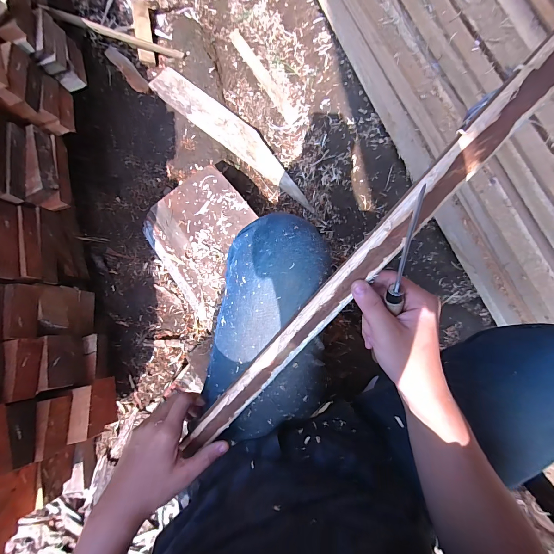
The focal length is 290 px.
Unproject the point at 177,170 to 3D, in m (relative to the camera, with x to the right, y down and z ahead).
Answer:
(-0.356, -0.381, 1.022)

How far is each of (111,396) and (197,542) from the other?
66.0 cm

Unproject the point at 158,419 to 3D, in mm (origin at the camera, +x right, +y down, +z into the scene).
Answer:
(-144, 174, 350)

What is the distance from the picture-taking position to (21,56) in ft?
2.261

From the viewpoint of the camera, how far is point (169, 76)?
104.0 cm

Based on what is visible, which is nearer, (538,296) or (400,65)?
(538,296)

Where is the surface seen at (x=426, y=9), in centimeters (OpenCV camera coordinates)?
(34.4, -61.6, 65.9)

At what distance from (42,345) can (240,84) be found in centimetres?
109.8

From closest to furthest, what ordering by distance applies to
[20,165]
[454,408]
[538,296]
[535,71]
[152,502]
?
1. [535,71]
2. [454,408]
3. [152,502]
4. [538,296]
5. [20,165]

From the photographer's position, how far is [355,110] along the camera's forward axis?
3.101 ft

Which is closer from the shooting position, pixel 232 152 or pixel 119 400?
pixel 119 400

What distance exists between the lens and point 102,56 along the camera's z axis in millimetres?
1106

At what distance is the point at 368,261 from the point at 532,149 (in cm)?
53.8

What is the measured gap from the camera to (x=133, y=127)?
105.7 cm

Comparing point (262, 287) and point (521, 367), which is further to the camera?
point (521, 367)

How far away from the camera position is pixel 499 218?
0.601 m

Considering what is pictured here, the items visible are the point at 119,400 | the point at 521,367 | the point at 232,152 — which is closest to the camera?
the point at 521,367

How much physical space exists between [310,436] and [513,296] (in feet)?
1.897

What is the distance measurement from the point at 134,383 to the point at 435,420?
889mm

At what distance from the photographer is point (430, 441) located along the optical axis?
0.882 feet

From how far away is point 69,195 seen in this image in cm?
79.4

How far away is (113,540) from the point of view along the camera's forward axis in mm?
289

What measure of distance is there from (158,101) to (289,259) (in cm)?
109.0
